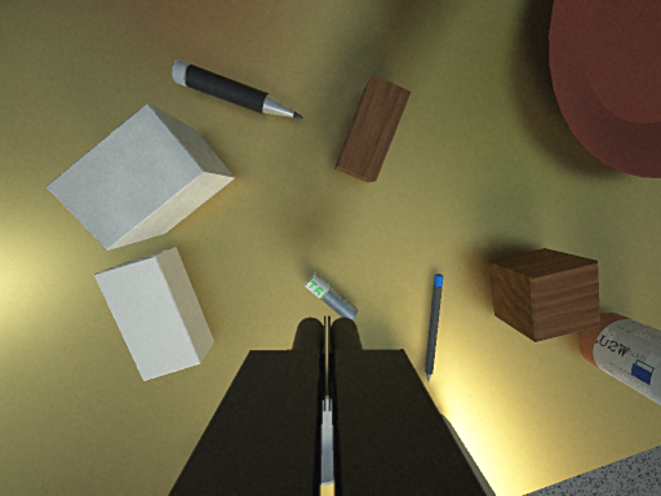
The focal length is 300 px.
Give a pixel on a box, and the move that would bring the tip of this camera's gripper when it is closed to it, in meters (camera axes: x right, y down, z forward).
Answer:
(141,178), offset (-0.103, -0.080, 0.025)

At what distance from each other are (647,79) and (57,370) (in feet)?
1.80

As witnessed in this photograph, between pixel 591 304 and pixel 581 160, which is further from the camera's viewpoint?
pixel 581 160

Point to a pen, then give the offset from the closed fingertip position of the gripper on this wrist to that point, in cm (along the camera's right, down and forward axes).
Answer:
[434,324], offset (9.5, 2.7, 12.8)

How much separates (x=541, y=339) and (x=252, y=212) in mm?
245

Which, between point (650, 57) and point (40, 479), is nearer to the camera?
point (650, 57)

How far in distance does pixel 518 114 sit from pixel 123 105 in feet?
1.02

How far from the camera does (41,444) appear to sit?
0.27 metres

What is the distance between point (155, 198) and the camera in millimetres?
169

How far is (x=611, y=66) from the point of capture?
0.24 m

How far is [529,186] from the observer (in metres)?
0.26

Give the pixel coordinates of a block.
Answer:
(372, 129)

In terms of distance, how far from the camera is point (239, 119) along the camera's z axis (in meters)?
0.23

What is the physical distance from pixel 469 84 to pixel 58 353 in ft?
1.33

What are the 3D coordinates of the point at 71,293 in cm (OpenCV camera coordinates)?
(-21.1, 3.7, 24.7)

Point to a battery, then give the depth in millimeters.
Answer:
(331,296), 251 millimeters

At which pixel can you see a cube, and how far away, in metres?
[546,293], 0.222 metres

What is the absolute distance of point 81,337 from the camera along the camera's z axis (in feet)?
0.83

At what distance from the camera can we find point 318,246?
0.26 metres

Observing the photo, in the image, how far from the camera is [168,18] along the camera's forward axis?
0.22 m

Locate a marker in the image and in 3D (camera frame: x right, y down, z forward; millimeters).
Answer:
(229,89), at (-72, -113, 215)

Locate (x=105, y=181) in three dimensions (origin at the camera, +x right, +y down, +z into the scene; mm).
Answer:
(-123, -36, 165)

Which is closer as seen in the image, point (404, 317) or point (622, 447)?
point (404, 317)
